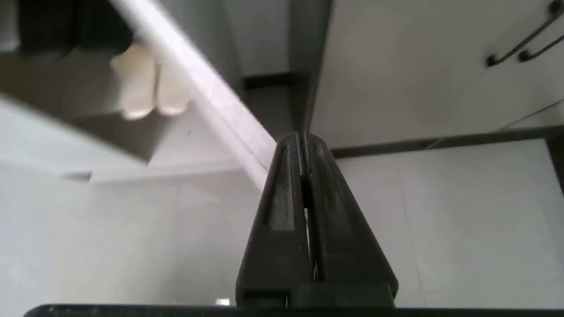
Operator: Estimate the camera's range to the spot at (423,217).
Robot: 1.009 metres
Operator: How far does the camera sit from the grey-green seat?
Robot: There isn't a grey-green seat in this view.
Operator: camera to the white slippers distance pls
Robot: 0.655 metres
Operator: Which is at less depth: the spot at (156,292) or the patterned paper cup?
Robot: I can't find the patterned paper cup in this picture.
